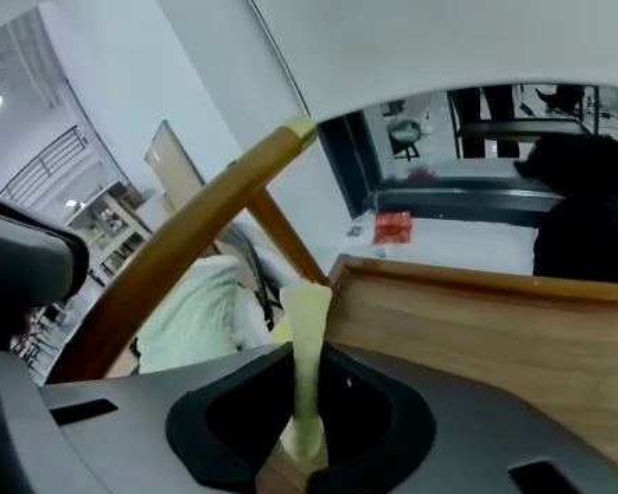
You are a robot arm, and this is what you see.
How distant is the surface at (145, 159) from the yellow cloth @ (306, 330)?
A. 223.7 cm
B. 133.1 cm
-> B
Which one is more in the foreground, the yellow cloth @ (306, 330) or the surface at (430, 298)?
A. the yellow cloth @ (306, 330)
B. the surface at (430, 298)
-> A
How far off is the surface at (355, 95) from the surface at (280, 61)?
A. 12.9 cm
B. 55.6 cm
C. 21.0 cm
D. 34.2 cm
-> C
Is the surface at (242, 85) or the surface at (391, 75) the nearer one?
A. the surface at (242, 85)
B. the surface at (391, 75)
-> B
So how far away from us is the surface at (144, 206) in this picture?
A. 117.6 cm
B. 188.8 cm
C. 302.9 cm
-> A
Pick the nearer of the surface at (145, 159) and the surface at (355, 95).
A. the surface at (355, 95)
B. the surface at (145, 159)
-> A
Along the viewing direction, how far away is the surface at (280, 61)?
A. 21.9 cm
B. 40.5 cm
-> B
